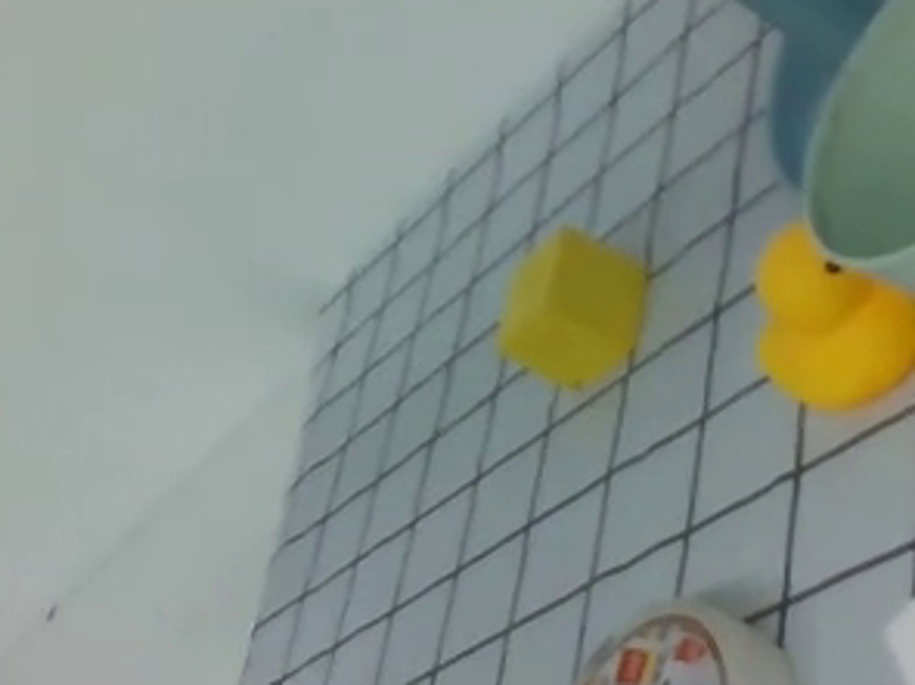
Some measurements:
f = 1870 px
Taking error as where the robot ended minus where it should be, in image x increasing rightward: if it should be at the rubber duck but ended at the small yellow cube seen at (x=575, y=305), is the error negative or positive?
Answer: negative
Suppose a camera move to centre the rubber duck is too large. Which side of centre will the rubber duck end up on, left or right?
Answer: left
